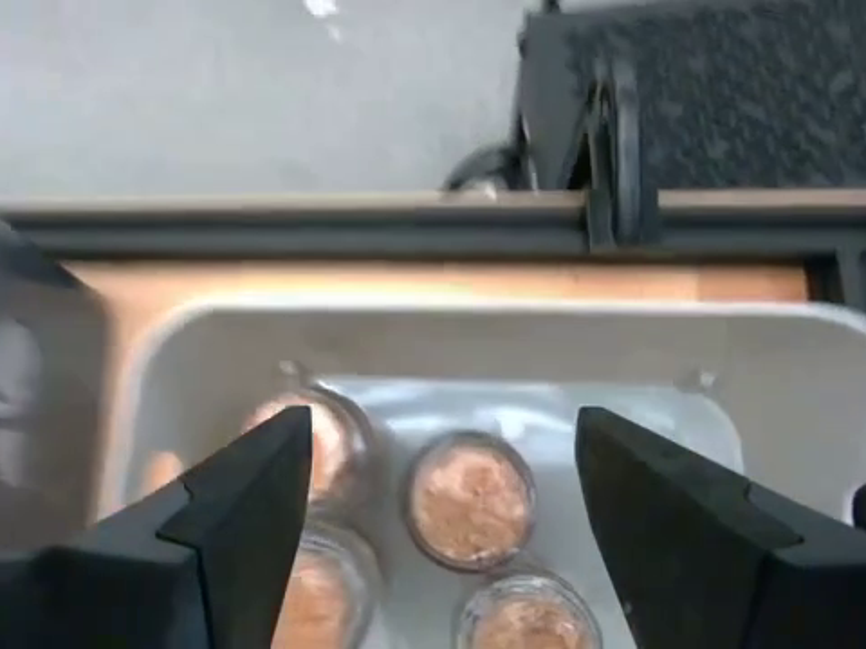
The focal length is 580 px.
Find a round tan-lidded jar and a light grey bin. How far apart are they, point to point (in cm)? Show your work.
Round tan-lidded jar: at (471, 489), depth ≈ 15.7 cm
Light grey bin: at (816, 388), depth ≈ 15.8 cm
Difference across the image ≈ 9.9 cm
Depth difference = 15.8 - 15.7 = 0.1 cm
Straight-line distance = √(difference across the image² + depth difference²) = √(9.9² + 0.1²) = 9.9 cm
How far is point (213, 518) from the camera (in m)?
0.06
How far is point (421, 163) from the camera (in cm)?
118.9
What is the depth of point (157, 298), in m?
0.25
